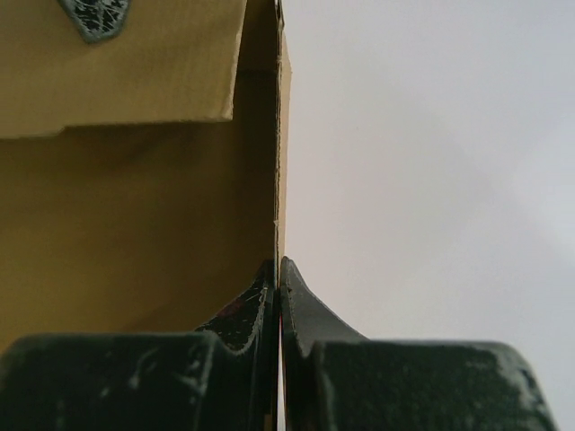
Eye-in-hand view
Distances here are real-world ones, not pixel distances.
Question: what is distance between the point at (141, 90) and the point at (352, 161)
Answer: Around 444 millimetres.

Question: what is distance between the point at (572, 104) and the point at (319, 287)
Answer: Somewhere around 435 millimetres.

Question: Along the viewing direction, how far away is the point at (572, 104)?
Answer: Roughly 431 millimetres from the viewpoint.

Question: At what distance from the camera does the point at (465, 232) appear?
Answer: That's 514 millimetres.

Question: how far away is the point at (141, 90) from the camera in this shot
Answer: Around 109 millimetres.

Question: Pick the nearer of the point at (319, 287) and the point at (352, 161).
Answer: Going with the point at (352, 161).

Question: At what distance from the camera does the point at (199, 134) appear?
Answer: About 191 millimetres.

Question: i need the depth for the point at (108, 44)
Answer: Estimated at 111 millimetres.

